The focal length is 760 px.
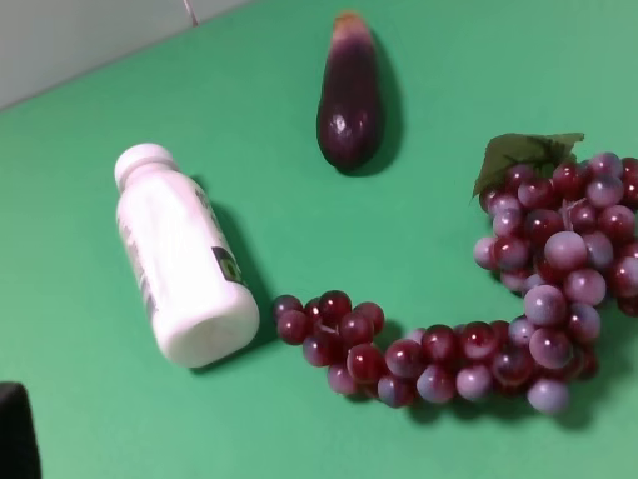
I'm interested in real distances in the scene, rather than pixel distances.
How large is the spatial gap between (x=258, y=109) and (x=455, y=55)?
141 mm

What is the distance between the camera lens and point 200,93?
1.800 feet

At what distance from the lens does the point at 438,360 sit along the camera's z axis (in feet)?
1.033

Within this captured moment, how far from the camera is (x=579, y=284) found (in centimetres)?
31.4

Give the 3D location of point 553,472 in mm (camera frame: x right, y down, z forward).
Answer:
(97, 96, 315)

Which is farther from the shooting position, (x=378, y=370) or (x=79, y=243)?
(x=79, y=243)

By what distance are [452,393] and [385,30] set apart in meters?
0.324

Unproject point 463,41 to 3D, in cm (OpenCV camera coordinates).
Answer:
(10.1, -13.8, 53.2)

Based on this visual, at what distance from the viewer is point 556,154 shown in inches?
14.54

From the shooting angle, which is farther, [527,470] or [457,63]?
[457,63]

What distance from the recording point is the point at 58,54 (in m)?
0.568

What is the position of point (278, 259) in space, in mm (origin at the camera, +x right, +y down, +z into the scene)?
(-23, 11, 420)

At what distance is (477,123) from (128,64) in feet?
0.926

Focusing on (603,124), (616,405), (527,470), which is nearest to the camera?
(616,405)

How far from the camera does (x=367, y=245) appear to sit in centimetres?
41.8

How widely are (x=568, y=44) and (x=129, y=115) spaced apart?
306mm

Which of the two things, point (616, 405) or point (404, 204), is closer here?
point (616, 405)

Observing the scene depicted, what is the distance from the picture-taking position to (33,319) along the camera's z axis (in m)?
0.427

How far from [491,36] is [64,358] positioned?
34.9cm

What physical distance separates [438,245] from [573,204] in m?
0.079

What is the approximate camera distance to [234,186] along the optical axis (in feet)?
1.544

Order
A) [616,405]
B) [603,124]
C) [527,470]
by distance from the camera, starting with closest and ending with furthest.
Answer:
[616,405] → [527,470] → [603,124]

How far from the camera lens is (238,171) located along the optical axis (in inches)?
18.89
